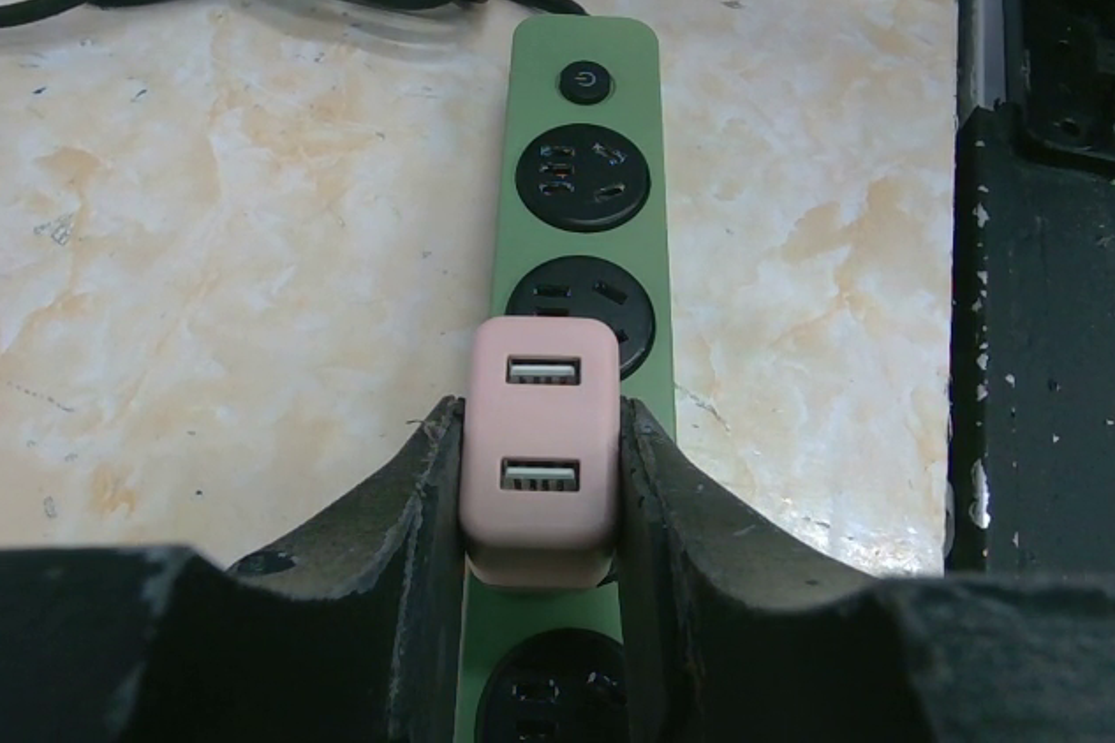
Input: In 'the green socket strip is ___ the camera than the plug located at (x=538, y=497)', which phrase, farther from or closer to, would make the sentence right?
Output: farther from
Input: Taking the top-left corner as the origin, which would have the maximum y pixel coordinate, the plug or the green socket strip?
Output: the plug
Input: Sorting objects by depth in ascending order, with depth measured from the camera, which comes first, the green socket strip or the plug?
Output: the plug
